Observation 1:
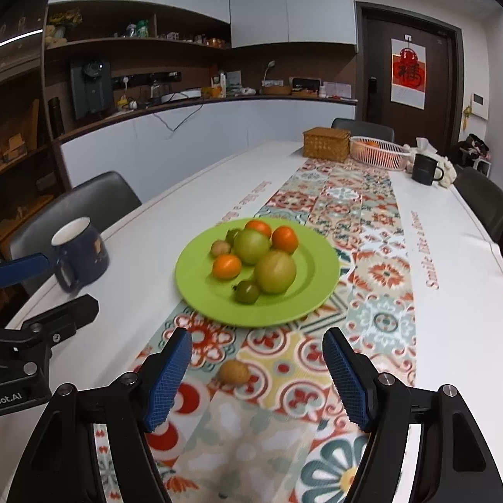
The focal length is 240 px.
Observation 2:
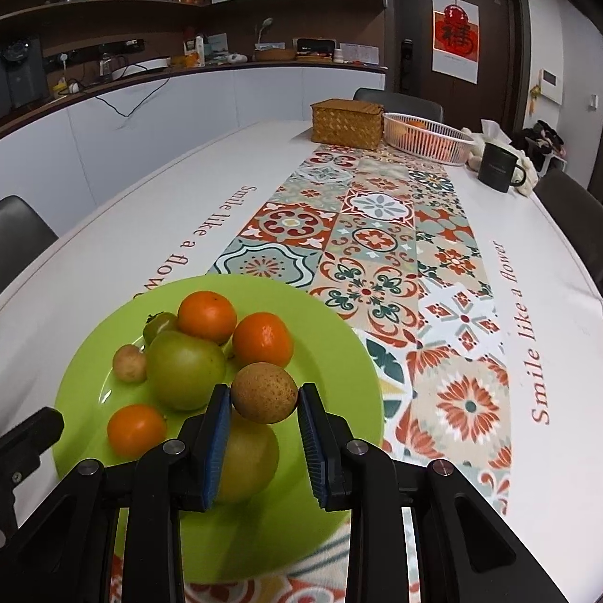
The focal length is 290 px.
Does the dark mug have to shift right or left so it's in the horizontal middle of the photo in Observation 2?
left
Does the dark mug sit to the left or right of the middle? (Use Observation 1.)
left
